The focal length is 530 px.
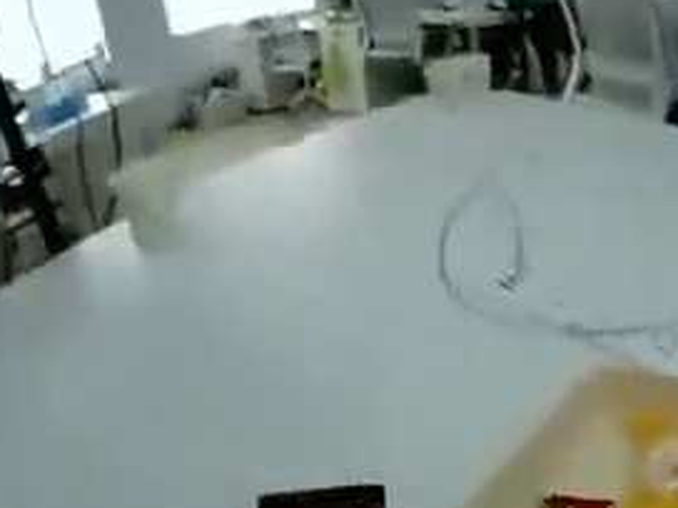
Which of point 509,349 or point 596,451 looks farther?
point 509,349

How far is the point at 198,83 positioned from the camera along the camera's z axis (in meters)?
4.594

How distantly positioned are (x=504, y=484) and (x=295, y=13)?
4.903m

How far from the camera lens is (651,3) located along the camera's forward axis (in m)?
1.446

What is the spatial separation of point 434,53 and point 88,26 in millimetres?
2847

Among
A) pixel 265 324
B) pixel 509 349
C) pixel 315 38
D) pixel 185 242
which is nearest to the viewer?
pixel 509 349

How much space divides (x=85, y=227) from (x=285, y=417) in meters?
2.046

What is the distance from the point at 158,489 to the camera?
0.262 meters

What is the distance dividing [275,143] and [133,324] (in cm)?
334.1

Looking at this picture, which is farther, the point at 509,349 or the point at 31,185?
the point at 31,185

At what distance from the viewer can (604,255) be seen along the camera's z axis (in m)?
0.404

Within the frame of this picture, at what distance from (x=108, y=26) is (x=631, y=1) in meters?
4.004

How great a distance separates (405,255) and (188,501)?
269 mm

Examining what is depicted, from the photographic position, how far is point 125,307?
45.0 centimetres

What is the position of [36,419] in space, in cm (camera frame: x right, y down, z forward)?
(-22.8, 11.2, 33.3)

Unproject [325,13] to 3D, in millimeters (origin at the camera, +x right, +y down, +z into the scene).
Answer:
(-112, -1862, 3756)

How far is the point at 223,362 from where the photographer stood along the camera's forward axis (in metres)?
0.355

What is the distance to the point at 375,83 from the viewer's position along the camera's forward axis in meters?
3.652

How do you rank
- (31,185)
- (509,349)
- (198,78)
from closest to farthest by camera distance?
(509,349), (31,185), (198,78)

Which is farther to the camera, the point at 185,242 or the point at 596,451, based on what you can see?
the point at 185,242

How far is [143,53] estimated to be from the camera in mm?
4227

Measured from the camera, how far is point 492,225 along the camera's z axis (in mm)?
472

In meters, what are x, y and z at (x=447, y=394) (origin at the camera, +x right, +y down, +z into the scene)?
(0.063, 0.081, 0.293)
